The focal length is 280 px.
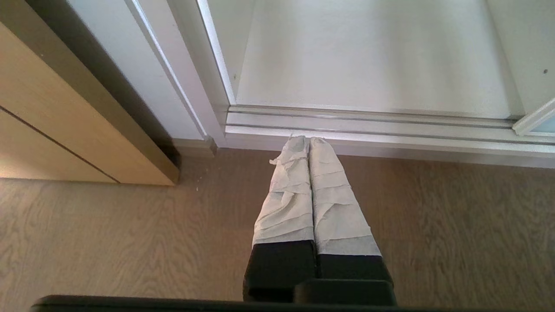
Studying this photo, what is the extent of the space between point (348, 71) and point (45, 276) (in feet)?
3.139

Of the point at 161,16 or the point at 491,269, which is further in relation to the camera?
the point at 491,269

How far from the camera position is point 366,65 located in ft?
2.681

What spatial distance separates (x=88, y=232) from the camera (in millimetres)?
713

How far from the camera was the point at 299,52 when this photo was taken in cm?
84.1

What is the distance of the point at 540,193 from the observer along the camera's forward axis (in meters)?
0.721

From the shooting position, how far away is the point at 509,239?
673mm

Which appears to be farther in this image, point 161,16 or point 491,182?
point 491,182

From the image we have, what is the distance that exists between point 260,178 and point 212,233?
0.187m

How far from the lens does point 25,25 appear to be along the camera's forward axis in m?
0.306

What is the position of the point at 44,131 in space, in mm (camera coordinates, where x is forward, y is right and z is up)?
(491, -422, 51)

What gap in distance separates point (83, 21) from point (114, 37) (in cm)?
4.2

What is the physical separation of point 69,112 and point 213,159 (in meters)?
0.392

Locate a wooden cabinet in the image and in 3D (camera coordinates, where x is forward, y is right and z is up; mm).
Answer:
(51, 130), at (486, -404, 52)

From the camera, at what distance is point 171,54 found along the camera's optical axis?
0.474 m

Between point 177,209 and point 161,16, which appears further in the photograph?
point 177,209

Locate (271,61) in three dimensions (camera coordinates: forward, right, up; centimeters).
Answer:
(83.1, -2.3, 29.6)

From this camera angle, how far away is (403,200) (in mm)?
722
